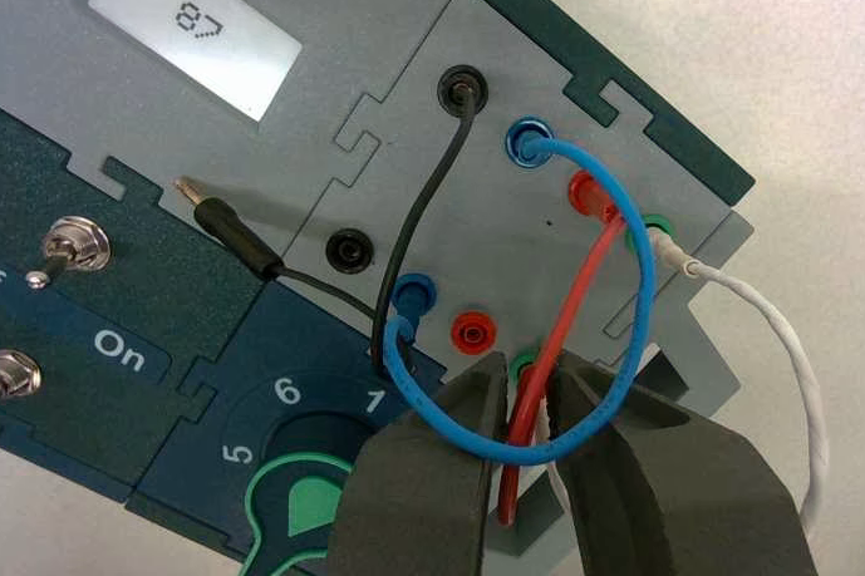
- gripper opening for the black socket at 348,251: 14 millimeters
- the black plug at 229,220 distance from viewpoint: 142 millimeters
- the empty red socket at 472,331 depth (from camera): 170 millimeters
